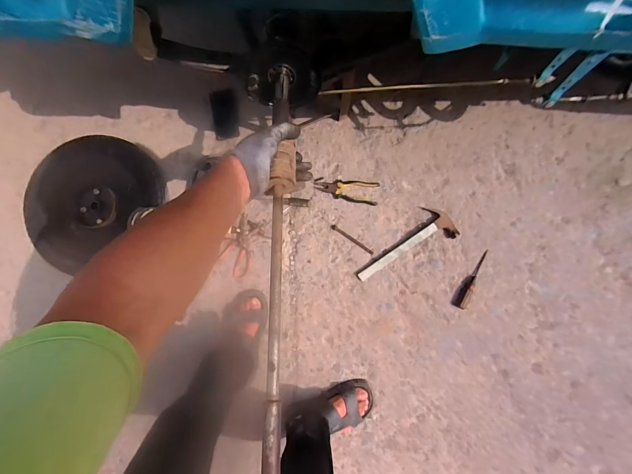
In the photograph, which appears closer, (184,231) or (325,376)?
(184,231)

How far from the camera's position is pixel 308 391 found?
40.02 inches

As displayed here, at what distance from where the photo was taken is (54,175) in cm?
103.4

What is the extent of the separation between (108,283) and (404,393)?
98.0 cm

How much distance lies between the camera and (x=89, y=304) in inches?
8.64

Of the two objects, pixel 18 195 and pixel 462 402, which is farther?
pixel 18 195

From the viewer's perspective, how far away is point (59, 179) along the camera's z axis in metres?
1.032

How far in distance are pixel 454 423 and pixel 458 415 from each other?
0.026 metres

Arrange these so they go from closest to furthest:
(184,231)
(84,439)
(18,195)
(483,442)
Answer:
(84,439) < (184,231) < (483,442) < (18,195)

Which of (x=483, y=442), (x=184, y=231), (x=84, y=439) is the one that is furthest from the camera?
(x=483, y=442)

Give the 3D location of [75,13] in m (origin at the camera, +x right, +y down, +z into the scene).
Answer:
(-0.288, -0.267, 0.380)

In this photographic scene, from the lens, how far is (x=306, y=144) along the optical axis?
105.6cm

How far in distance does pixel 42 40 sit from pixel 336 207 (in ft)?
4.000

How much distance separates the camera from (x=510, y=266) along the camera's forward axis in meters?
0.987

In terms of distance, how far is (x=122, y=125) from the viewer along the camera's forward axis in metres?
1.098

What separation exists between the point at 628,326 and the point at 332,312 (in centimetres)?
91.6

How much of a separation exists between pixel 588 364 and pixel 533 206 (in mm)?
544

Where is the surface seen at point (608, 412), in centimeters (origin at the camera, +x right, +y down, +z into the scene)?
(89.8, 53.9, 97.6)

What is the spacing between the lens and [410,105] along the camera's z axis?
102.8 centimetres

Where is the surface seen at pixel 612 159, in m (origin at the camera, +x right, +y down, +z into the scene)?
(0.909, -0.237, 0.974)

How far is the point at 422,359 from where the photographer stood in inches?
39.08

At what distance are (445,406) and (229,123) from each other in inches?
44.24
